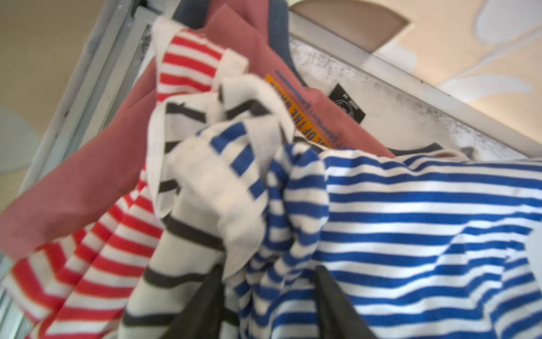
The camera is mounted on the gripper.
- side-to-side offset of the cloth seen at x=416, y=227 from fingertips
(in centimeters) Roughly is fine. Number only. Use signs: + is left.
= -8
